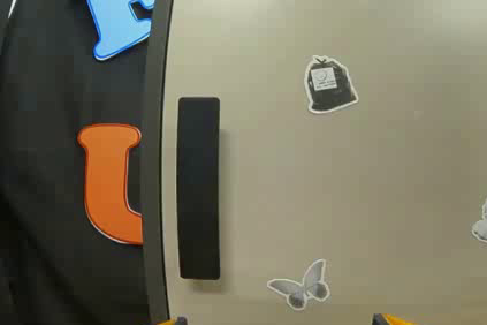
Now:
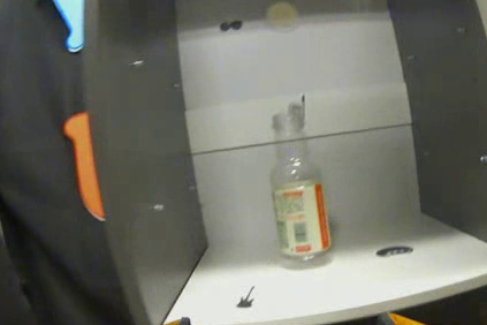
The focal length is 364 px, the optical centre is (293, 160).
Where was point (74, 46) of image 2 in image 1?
[101, 54]
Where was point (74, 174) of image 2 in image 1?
[81, 182]
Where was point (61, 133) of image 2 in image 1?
[75, 139]
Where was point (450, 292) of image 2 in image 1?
out of view
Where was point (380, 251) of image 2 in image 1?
hidden
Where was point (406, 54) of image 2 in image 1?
hidden
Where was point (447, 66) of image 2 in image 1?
hidden
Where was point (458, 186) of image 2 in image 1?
hidden
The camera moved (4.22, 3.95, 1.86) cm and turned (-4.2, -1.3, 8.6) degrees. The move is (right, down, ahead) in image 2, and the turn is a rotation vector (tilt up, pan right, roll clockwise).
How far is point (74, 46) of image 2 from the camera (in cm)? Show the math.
Same point in image 1: (101, 54)
Lens distortion: too large to triangulate
Estimated depth ≈ 72.2 cm
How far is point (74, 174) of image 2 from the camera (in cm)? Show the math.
Same point in image 1: (81, 182)
Lens distortion: too large to triangulate
Estimated depth ≈ 71.7 cm
